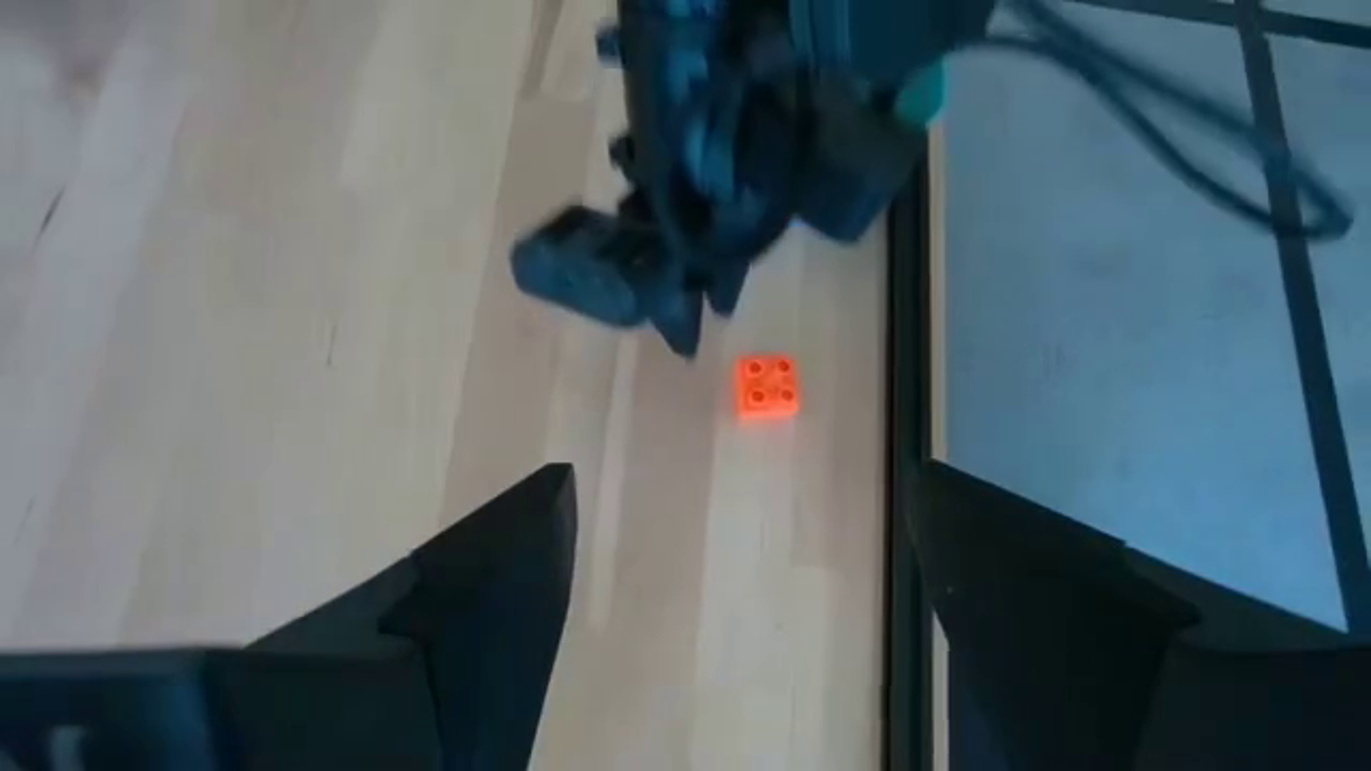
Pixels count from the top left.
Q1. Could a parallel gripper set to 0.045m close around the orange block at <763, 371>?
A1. yep

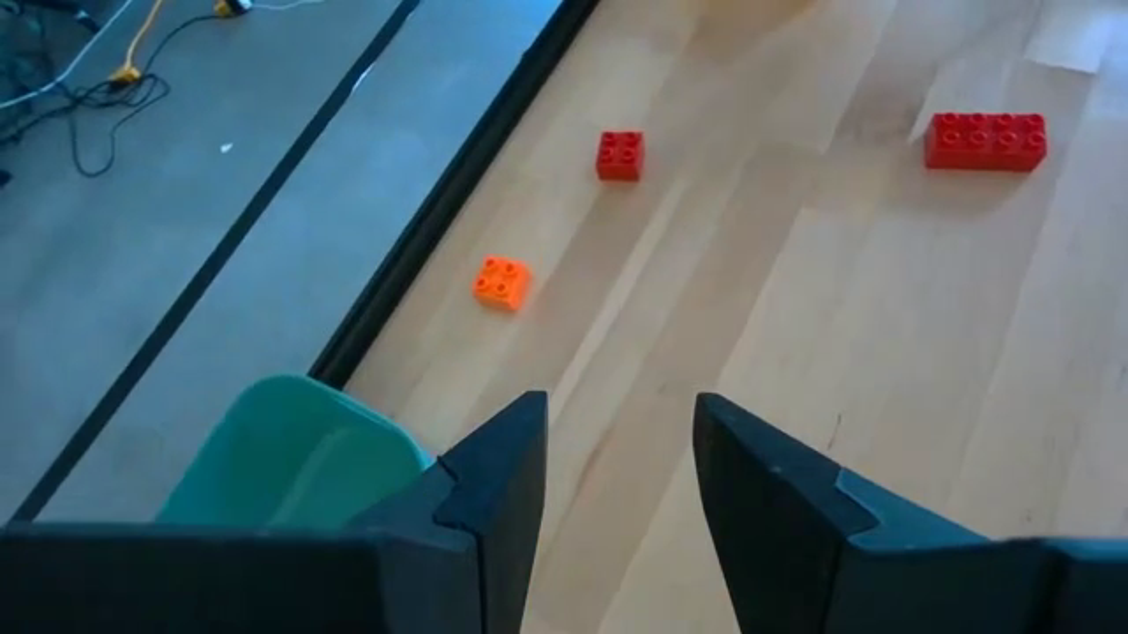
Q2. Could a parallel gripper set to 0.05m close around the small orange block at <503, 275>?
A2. yep

